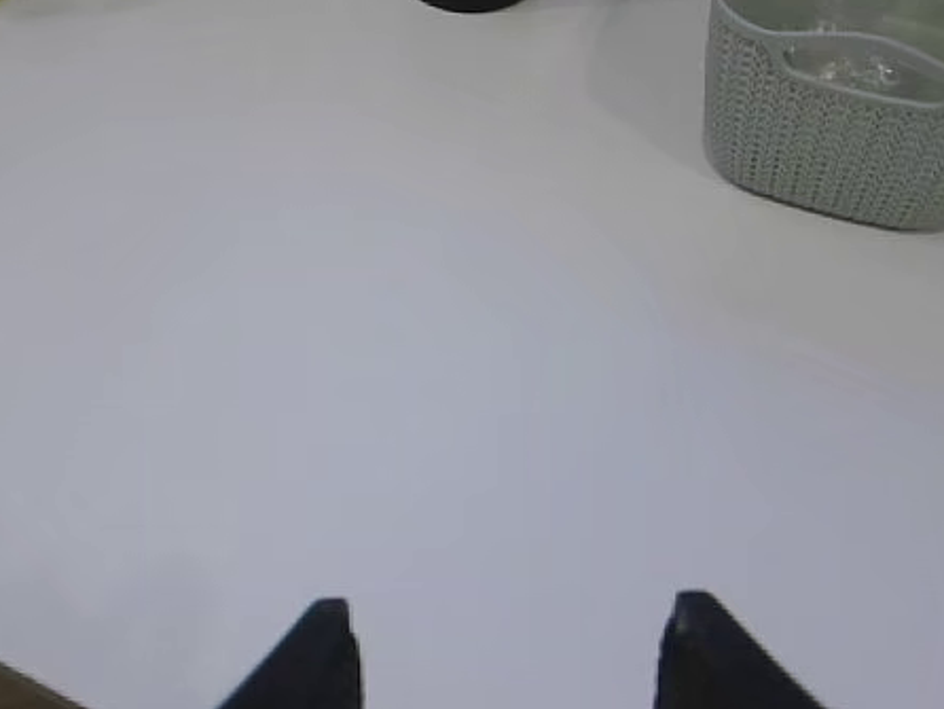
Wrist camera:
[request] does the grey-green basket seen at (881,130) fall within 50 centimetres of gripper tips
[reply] yep
